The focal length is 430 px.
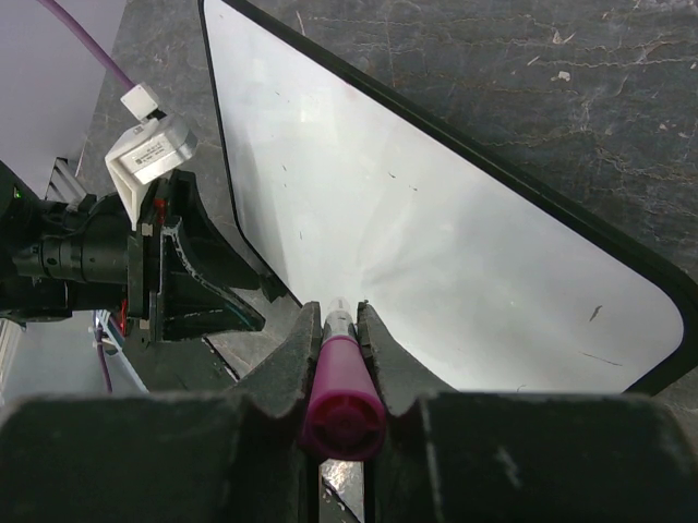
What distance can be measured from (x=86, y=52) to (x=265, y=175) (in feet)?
1.83

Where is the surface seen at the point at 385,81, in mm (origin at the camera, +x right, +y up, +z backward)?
(31, 144, -339)

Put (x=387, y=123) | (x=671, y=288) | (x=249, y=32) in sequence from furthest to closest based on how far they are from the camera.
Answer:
(x=249, y=32)
(x=387, y=123)
(x=671, y=288)

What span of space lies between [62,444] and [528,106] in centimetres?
30.2

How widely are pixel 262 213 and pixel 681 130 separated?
0.27 metres

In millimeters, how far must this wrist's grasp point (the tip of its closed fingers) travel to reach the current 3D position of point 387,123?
85

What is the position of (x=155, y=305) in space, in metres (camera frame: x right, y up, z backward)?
(-0.136, -0.031, -0.301)

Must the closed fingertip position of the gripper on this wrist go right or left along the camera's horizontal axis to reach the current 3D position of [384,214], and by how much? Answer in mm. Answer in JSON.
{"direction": "right", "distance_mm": 21}

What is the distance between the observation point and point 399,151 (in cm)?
18.3

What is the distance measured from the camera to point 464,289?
0.20 m

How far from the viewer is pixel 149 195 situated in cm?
28.2

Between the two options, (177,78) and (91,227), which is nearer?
(91,227)

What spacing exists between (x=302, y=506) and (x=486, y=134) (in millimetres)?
271

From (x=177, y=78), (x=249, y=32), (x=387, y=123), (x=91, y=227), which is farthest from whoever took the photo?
(x=177, y=78)

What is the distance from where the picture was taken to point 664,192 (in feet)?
0.76

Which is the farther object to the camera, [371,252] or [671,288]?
[371,252]

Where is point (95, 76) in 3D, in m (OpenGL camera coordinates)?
(-0.385, 0.284, -0.645)

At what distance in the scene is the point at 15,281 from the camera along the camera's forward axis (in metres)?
0.29

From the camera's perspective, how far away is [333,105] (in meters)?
0.20

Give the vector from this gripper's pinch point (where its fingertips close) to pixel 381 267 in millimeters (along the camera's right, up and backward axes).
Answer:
(21, 15, -91)

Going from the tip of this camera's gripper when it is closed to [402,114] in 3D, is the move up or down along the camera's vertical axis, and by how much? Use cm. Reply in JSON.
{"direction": "up", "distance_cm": 7.8}

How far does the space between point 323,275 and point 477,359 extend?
12.8 centimetres

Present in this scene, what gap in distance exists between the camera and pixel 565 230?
0.474ft

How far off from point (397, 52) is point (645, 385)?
284 mm

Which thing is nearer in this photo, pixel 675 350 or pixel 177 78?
pixel 675 350

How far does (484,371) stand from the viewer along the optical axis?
211 millimetres

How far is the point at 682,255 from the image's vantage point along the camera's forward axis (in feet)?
0.74
